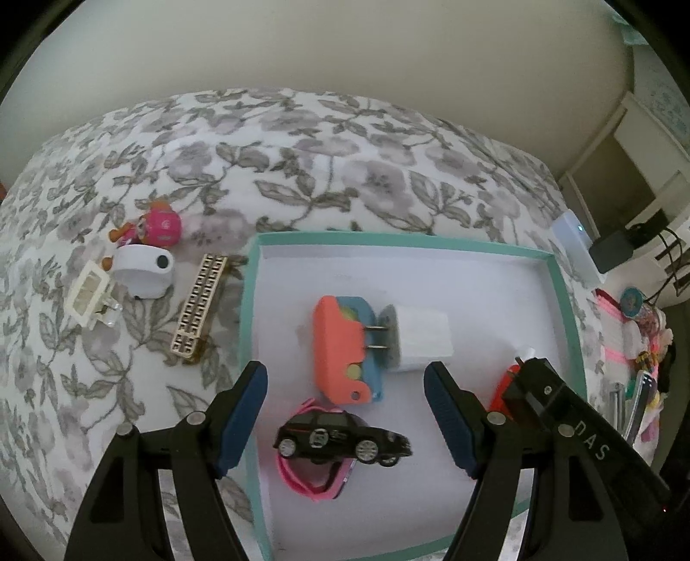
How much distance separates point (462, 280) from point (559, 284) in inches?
4.81

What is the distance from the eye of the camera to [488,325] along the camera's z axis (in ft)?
0.665

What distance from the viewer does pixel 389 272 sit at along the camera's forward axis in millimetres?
206

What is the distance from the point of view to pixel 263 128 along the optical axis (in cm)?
26.1

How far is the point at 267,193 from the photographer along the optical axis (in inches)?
8.77

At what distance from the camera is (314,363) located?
0.174 m

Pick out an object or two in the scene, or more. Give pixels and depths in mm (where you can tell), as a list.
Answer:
- teal-rimmed tray (466, 250): 209 mm
- plain cream wall (345, 48)
- pink band (301, 485)

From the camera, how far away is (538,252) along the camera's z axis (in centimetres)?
21.4

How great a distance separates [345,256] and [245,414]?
0.486 ft

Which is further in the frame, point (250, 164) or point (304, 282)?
point (250, 164)

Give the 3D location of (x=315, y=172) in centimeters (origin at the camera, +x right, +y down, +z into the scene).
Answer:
(-2.8, -12.1, 23.7)

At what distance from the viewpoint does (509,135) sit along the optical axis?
36.1cm

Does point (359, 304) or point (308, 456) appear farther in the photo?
point (359, 304)

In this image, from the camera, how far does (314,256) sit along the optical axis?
0.662 feet

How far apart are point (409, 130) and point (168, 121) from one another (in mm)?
350

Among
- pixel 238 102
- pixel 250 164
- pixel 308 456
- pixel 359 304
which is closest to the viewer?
pixel 308 456

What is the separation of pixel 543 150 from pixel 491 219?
1.112ft

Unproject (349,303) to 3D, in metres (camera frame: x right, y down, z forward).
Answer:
(0.004, 0.004, 0.172)
